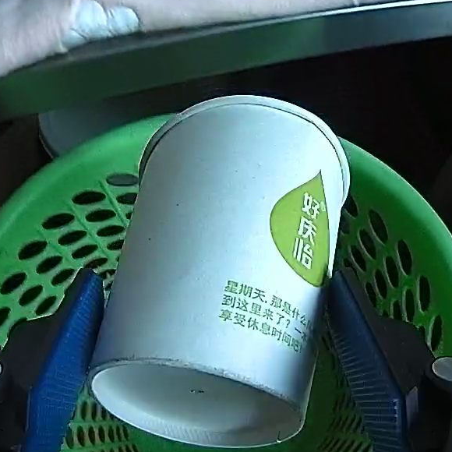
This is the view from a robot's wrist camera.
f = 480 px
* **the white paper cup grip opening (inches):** 1.9
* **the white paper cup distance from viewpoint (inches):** 3.5
